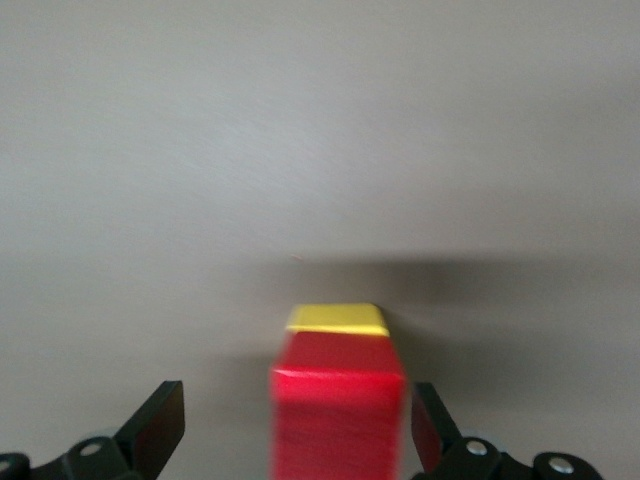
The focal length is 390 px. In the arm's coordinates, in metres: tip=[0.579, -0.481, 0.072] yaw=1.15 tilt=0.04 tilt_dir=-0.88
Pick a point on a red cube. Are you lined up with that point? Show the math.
Red cube: at (337, 414)
Where the gripper would land: (298, 390)
Offset right in the picture ≈ 0.016 m
Offset up in the picture ≈ -0.004 m
Picture right, in the arm's axes = (cos(yaw), sin(yaw)) = (cos(1.15), sin(1.15)) = (0.408, 0.913)
Picture up, in the arm's axes = (-sin(yaw), cos(yaw)) = (-0.913, 0.408)
Move = offset right × picture right + offset up × picture up = 0.016 × (0.408, 0.913) + (-0.004) × (-0.913, 0.408) = (0.010, 0.013) m
Target = tip + move = (0.579, -0.481) + (0.010, 0.013) = (0.589, -0.468) m
Distance to move = √(0.010² + 0.013²) = 0.016 m
Lined up (within 0.02 m)? 0.016 < 0.02, so yes
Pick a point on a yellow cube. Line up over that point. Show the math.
Yellow cube: at (337, 318)
Where the gripper would land: (298, 390)
Offset right in the picture ≈ 0.018 m
Offset up in the picture ≈ 0.014 m
Picture right, in the arm's axes = (cos(yaw), sin(yaw)) = (cos(1.15), sin(1.15)) = (0.408, 0.913)
Picture up, in the arm's axes = (-sin(yaw), cos(yaw)) = (-0.913, 0.408)
Move = offset right × picture right + offset up × picture up = 0.018 × (0.408, 0.913) + 0.014 × (-0.913, 0.408) = (-0.005, 0.022) m
Target = tip + move = (0.579, -0.481) + (-0.005, 0.022) = (0.574, -0.459) m
Distance to move = √((-0.005)² + 0.022²) = 0.023 m
Lined up to begin with (within 0.02 m)? 0.023 ≥ 0.02, so no
